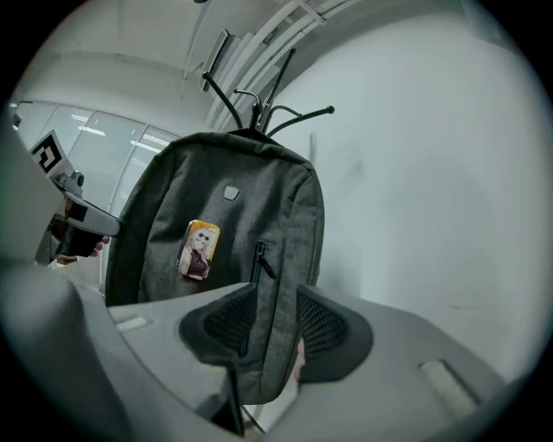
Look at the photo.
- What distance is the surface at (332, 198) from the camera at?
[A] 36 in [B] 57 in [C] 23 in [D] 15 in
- D
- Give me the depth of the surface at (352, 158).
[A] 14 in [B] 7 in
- A
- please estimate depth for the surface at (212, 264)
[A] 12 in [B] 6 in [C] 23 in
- B
